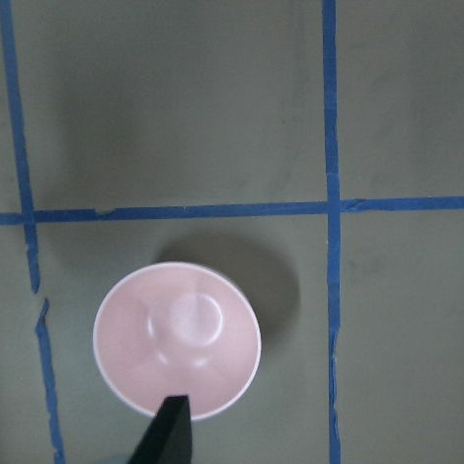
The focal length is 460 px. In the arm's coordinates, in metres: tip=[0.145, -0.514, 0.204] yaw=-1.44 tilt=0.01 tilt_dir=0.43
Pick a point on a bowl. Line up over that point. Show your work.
Bowl: pixel (178, 333)
Where the gripper would land: (310, 283)
Offset right in the picture ≈ -0.110 m
Offset up in the picture ≈ -0.039 m
Picture right, in the arm's axes = (cos(yaw), sin(yaw)) = (cos(-1.44), sin(-1.44)) = (0.130, -0.991)
Picture up, in the arm's axes = (-sin(yaw), cos(yaw)) = (0.991, 0.130)
Move = offset right · picture right + offset up · picture up = -0.110 · (0.130, -0.991) + (-0.039) · (0.991, 0.130) = (-0.053, 0.104) m
Target = tip + move = (0.145, -0.514) + (-0.053, 0.104) = (0.092, -0.410) m
Length of the move = √((-0.053)² + 0.104²) = 0.117 m
Lined up already (within 0.02 m)? 0.117 ≥ 0.02, so no
